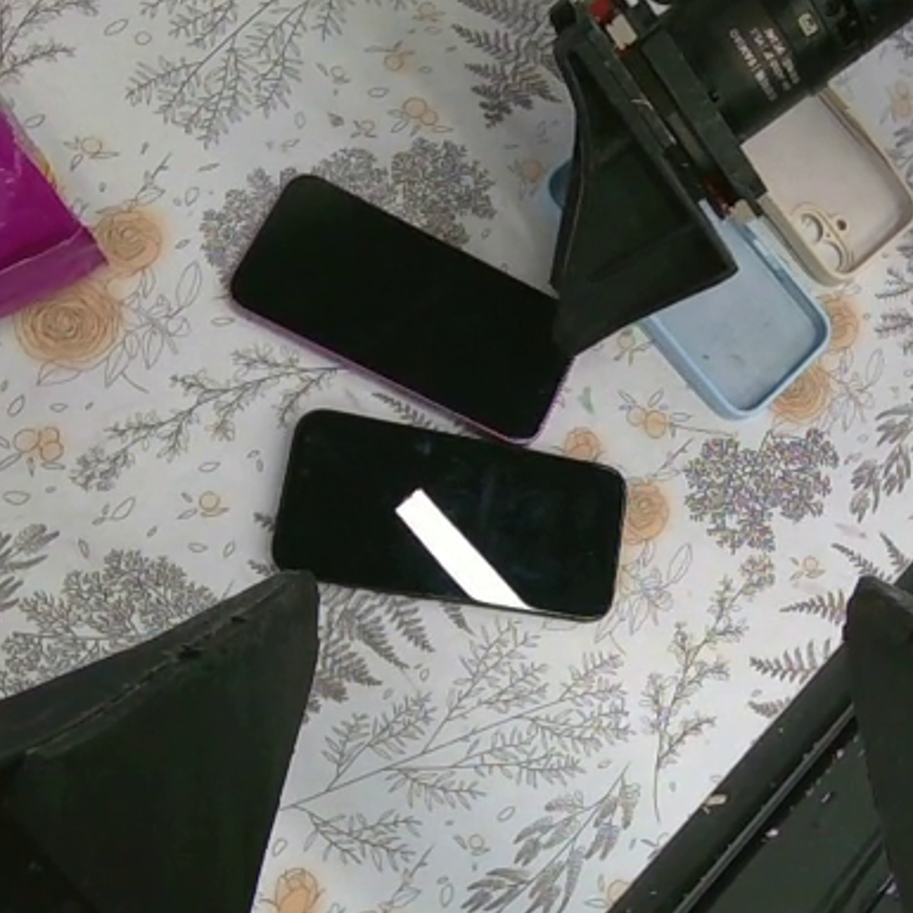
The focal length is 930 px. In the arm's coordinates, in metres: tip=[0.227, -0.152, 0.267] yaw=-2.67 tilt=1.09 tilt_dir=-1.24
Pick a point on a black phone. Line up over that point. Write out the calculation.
Black phone: at (349, 278)
Spot straight below the gripper: (414, 641)
Gap right in the image ≈ -0.037 m
Gap up in the image ≈ 0.154 m
Image right, in the arm's axes = (cos(yaw), sin(yaw)) = (cos(-2.67), sin(-2.67)) = (-0.891, -0.454)
Image up, in the arm's axes = (-sin(yaw), cos(yaw)) = (0.454, -0.891)
Move = gap right × image right + gap up × image up = -0.037 × (-0.891, -0.454) + 0.154 × (0.454, -0.891) = (0.103, -0.120) m
Target = tip + move = (0.227, -0.152) + (0.103, -0.120) = (0.330, -0.272) m
Length of the move = √(0.103² + (-0.120)²) = 0.158 m
Lined up before moving (within 0.02 m)? 0.158 ≥ 0.02, so no
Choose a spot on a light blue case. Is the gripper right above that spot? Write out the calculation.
Light blue case: at (743, 337)
Spot straight below the gripper: (414, 641)
Gap right in the image ≈ 0.151 m
Gap up in the image ≈ 0.150 m
Image right, in the arm's axes = (cos(yaw), sin(yaw)) = (cos(-2.67), sin(-2.67)) = (-0.891, -0.454)
Image up, in the arm's axes = (-sin(yaw), cos(yaw)) = (0.454, -0.891)
Move = gap right × image right + gap up × image up = 0.151 × (-0.891, -0.454) + 0.150 × (0.454, -0.891) = (-0.066, -0.202) m
Target = tip + move = (0.227, -0.152) + (-0.066, -0.202) = (0.161, -0.354) m
Length of the move = √((-0.066)² + (-0.202)²) = 0.213 m
Lined up (within 0.02 m)? 0.213 ≥ 0.02, so no
